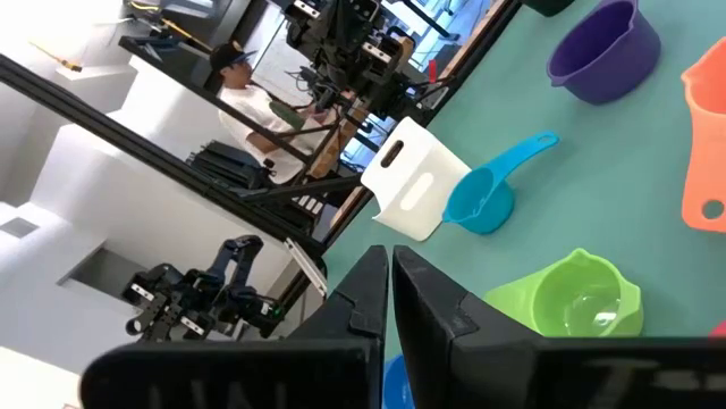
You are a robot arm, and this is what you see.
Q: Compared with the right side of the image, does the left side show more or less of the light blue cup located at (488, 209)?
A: less
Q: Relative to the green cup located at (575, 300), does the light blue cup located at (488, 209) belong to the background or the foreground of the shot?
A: the background
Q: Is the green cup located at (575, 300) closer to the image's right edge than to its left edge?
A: yes
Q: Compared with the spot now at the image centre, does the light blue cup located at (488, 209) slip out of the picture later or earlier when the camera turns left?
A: earlier
